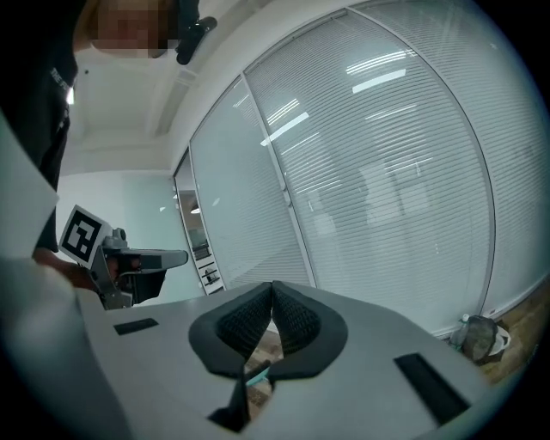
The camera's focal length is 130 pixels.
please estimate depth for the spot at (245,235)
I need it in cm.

About 102.9cm

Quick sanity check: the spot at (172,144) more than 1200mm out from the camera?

Yes

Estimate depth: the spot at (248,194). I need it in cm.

About 94.2cm

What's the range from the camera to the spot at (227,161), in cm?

About 103.5cm

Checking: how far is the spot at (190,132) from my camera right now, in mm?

About 1428mm

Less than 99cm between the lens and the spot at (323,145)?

Yes

